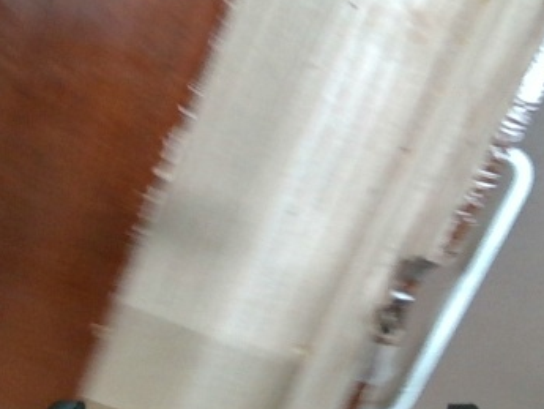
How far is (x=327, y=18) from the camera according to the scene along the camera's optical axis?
0.306m

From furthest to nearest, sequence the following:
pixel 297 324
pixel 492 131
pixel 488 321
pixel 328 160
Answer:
pixel 488 321, pixel 297 324, pixel 328 160, pixel 492 131

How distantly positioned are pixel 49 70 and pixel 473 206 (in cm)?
17.8

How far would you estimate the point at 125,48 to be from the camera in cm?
22.6

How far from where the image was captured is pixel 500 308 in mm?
469

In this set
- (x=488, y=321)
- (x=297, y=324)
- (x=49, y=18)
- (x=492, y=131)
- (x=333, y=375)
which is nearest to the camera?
(x=49, y=18)

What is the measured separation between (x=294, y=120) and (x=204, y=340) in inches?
5.28

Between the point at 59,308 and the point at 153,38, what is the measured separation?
4.52 inches

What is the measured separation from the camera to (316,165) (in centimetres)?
32.5

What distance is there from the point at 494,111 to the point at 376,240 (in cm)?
9.2

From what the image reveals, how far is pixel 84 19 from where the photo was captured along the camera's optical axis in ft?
0.738

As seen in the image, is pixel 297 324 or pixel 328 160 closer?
pixel 328 160

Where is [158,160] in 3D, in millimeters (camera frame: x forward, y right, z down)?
(235, -43, -17)

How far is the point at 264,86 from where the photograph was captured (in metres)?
0.316

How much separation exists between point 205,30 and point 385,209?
0.464ft

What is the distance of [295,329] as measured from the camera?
0.346 metres

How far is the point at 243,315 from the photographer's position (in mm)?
346

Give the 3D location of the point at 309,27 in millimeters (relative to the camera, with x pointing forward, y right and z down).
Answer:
(308, 19, -89)

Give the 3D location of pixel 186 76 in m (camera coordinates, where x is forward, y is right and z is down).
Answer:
(0.227, -0.031, -0.047)

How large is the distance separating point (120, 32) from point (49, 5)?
27 millimetres

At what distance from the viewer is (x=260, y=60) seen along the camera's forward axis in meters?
0.313

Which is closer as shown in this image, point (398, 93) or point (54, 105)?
point (54, 105)

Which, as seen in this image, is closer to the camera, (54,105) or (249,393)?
(54,105)
